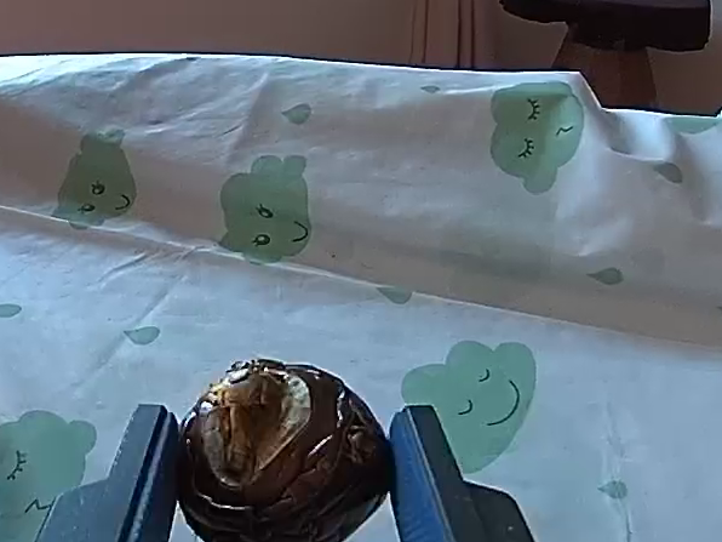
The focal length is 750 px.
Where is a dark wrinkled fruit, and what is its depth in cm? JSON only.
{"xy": [285, 462], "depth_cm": 10.9}
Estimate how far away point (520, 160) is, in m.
0.31
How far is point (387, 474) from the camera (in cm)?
11.3
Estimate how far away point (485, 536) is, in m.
0.08
